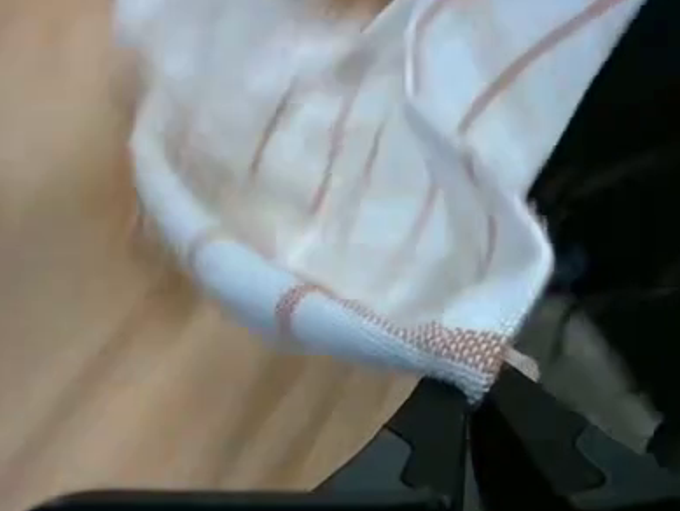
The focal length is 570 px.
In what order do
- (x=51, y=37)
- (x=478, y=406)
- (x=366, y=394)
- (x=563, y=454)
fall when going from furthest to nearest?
(x=366, y=394) → (x=51, y=37) → (x=478, y=406) → (x=563, y=454)

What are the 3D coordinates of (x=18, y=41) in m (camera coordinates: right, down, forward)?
(-0.204, -0.137, 0.401)

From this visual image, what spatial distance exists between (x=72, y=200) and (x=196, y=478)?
202 millimetres

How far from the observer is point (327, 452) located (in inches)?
18.19

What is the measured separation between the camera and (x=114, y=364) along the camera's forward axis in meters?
0.384

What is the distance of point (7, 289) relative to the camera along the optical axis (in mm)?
360

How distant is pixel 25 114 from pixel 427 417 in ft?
1.296

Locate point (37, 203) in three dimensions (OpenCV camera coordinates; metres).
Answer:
(-0.186, -0.031, 0.382)

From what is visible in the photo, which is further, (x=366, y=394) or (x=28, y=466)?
(x=366, y=394)

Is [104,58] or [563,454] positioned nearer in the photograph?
[563,454]

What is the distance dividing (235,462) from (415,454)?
380 mm

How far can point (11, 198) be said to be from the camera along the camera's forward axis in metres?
0.374

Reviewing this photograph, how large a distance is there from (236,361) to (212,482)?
0.086 m

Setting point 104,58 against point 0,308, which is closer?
point 0,308

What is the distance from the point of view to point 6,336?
35.3 centimetres

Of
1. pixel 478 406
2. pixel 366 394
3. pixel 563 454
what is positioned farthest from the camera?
pixel 366 394

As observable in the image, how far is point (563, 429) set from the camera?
2.73 inches

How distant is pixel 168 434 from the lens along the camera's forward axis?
392mm

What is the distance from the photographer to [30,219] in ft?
1.239

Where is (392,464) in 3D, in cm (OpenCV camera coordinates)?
(0.6, 2.4, 6.3)

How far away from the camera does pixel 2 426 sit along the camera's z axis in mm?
341

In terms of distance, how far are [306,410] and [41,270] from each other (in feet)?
0.693
